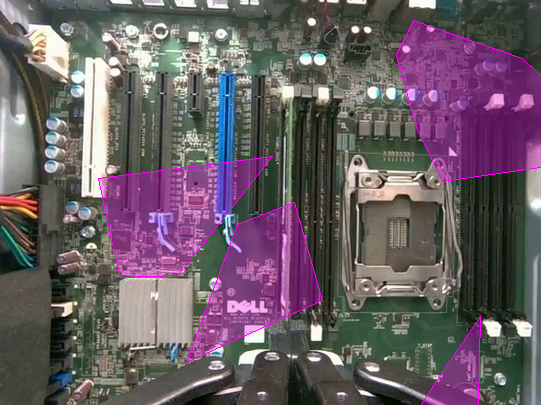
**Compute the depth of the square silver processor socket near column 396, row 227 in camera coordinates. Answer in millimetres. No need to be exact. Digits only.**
224

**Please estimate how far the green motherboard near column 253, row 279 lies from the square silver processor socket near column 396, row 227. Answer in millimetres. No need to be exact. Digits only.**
102

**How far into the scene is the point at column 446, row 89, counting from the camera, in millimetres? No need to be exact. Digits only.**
230

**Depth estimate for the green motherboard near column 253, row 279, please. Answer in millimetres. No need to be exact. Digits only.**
221

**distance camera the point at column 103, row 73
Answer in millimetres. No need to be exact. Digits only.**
209

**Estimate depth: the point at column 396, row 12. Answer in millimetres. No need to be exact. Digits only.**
214

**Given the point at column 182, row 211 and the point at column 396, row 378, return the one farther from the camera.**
point at column 182, row 211

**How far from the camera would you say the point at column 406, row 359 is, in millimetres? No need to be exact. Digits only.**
226

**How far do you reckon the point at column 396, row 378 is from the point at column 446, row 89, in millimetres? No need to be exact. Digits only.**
212

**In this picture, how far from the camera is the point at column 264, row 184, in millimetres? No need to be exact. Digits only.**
222

